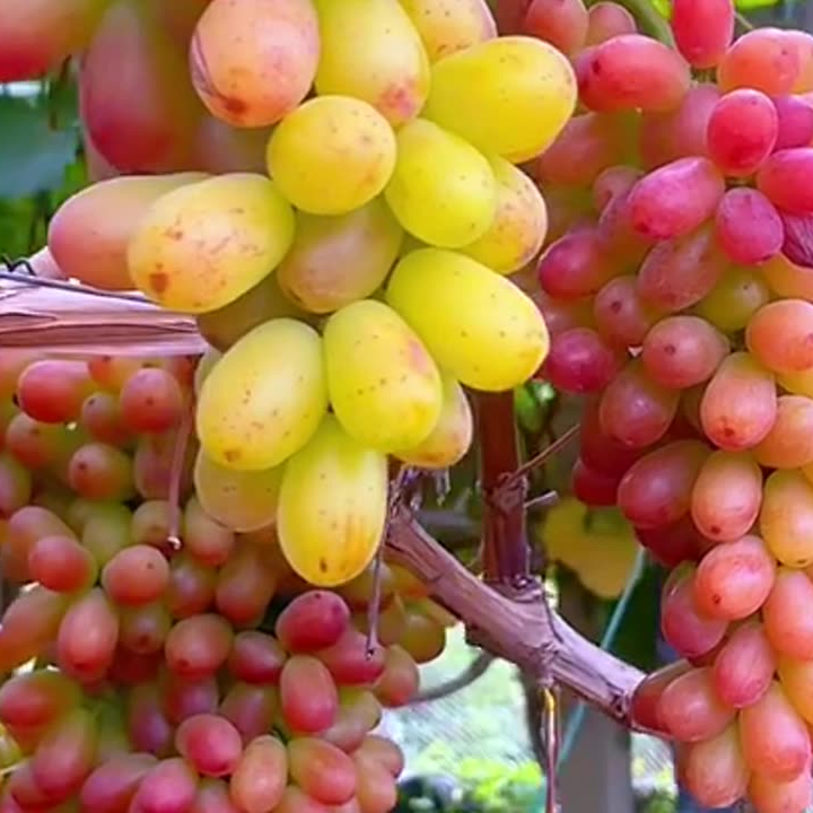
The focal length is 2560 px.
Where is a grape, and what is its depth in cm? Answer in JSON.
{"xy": [332, 507], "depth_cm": 44.9}
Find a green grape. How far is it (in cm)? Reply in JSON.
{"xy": [470, 318], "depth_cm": 45.4}
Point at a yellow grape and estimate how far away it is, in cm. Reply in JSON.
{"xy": [210, 242], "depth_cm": 44.2}
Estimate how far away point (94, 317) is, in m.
0.62
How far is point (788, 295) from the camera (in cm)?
61.2
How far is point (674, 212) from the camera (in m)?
0.59
